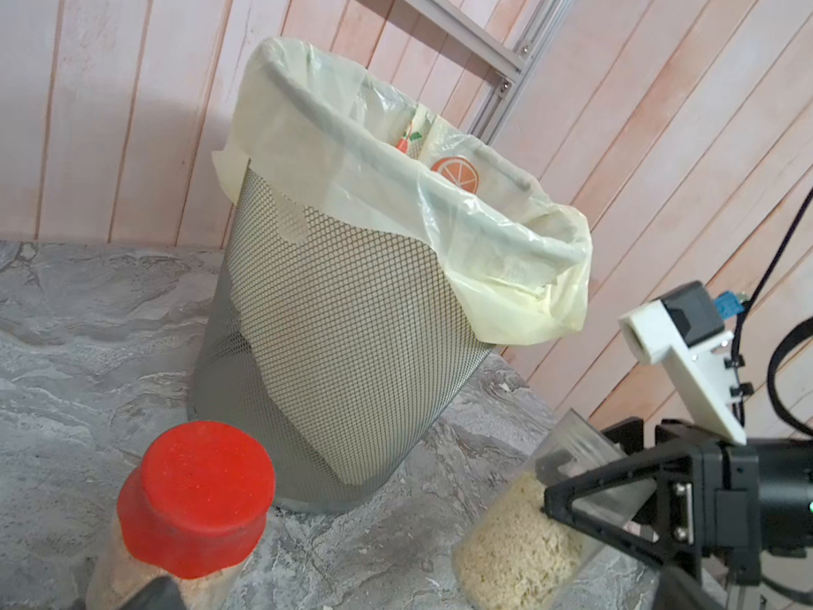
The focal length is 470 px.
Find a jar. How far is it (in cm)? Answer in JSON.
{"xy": [195, 498], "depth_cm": 22.0}
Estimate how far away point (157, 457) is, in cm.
22.7
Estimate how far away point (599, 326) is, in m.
0.793
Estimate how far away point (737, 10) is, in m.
0.650
